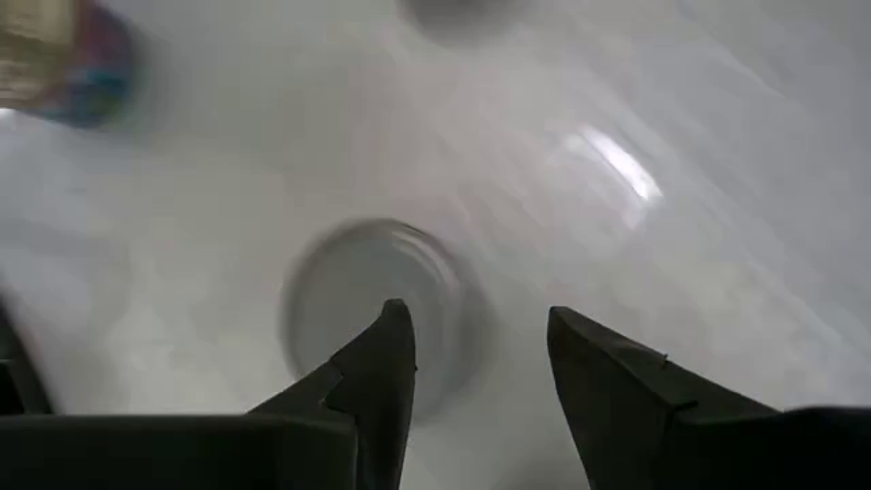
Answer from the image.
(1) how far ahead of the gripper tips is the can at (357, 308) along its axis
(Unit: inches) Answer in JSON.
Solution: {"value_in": 2.8}
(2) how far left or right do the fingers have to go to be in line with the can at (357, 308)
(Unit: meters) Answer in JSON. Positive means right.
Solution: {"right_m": -0.046}
